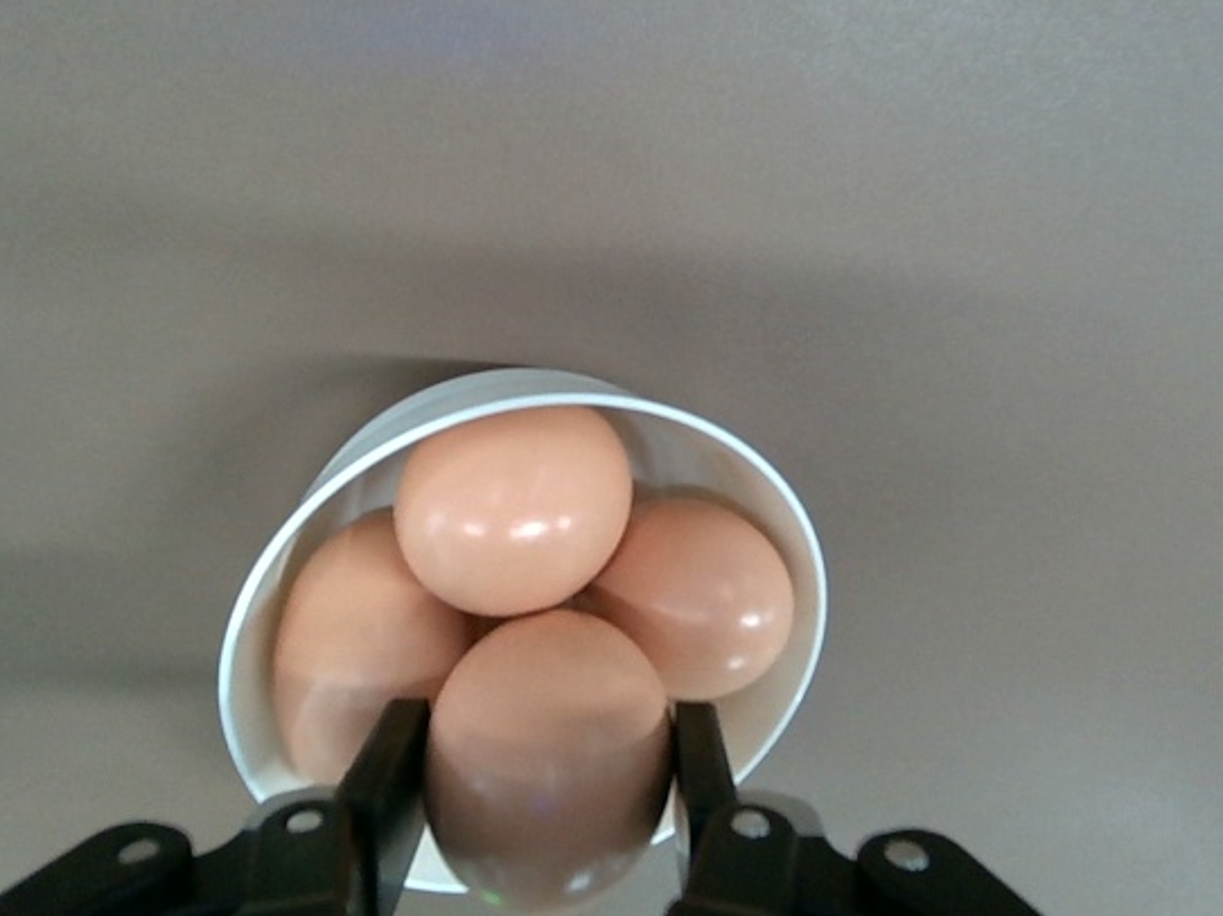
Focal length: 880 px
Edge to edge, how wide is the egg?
A gripper closing on the egg needs an opening of about 3.8 cm.
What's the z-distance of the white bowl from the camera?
From where the picture was taken, the white bowl is about 17.2 cm away.
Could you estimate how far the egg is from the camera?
The egg sits 13.0 cm from the camera.
